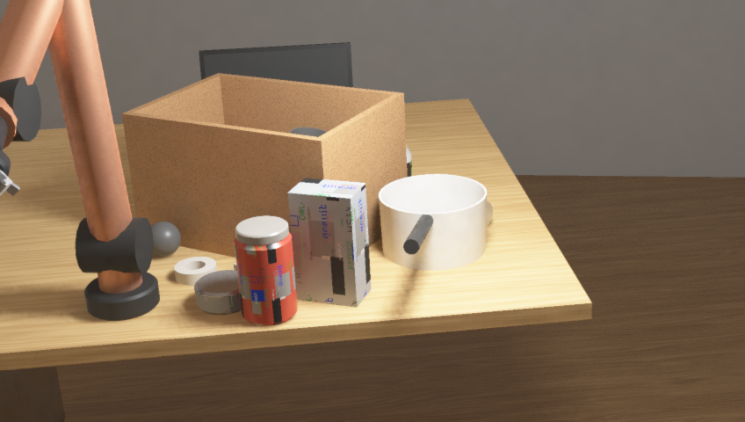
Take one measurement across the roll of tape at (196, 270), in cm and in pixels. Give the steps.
Real size ≈ 6.4 cm
Edges: (175, 274), (216, 267)
Size in pixels = sqrt((216 - 175)^2 + (274 - 267)^2) = 42 px
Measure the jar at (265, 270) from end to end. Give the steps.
Real size ≈ 15.3 cm
Edges: (260, 216), (271, 324)
Size in pixels = sqrt((271 - 260)^2 + (324 - 216)^2) = 109 px
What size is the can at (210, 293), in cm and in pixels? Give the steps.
Real size ≈ 6.3 cm
Edges: (195, 295), (238, 290)
Size in pixels = sqrt((238 - 195)^2 + (295 - 290)^2) = 43 px
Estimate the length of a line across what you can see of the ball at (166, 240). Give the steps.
Real size ≈ 5.5 cm
Edges: (165, 221), (167, 255)
Size in pixels = sqrt((167 - 165)^2 + (255 - 221)^2) = 34 px
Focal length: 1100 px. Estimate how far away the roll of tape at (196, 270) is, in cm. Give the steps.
Depth = focal length * real size / size in pixels = 1100 * 6.4 / 42 = 167.6 cm
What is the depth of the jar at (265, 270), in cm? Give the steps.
Depth = focal length * real size / size in pixels = 1100 * 15.3 / 109 = 154.4 cm
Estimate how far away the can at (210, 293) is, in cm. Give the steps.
Depth = focal length * real size / size in pixels = 1100 * 6.3 / 43 = 161.2 cm
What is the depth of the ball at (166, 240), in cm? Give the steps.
Depth = focal length * real size / size in pixels = 1100 * 5.5 / 34 = 177.9 cm
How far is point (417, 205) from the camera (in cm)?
182.0
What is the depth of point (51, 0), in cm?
136.0
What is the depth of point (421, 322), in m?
1.555
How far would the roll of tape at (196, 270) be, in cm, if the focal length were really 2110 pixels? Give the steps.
Depth = focal length * real size / size in pixels = 2110 * 6.4 / 42 = 321.5 cm
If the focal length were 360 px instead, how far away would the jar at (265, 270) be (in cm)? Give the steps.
Depth = focal length * real size / size in pixels = 360 * 15.3 / 109 = 50.5 cm
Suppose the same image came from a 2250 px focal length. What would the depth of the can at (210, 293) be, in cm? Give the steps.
Depth = focal length * real size / size in pixels = 2250 * 6.3 / 43 = 329.7 cm
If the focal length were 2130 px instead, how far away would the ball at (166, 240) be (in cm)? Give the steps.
Depth = focal length * real size / size in pixels = 2130 * 5.5 / 34 = 344.6 cm
